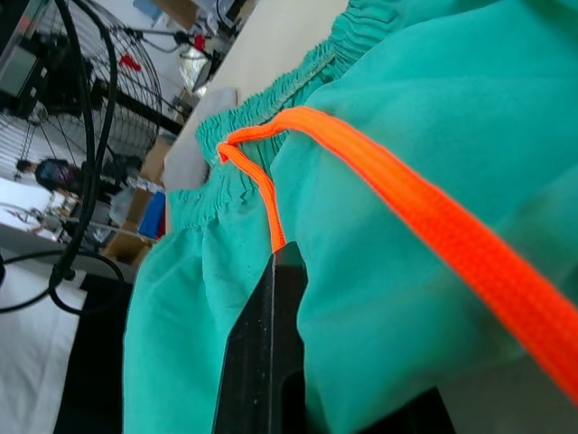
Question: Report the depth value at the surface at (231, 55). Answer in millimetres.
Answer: About 493 millimetres.

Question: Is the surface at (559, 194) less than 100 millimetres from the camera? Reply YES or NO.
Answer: YES

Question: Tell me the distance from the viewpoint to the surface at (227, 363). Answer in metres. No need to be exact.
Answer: 0.06 metres, roughly.

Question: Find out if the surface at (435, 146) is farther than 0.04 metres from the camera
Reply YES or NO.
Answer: YES

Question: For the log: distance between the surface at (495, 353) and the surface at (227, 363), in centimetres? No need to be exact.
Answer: Approximately 5 centimetres.

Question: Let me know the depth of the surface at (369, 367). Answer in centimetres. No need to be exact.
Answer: Roughly 6 centimetres.

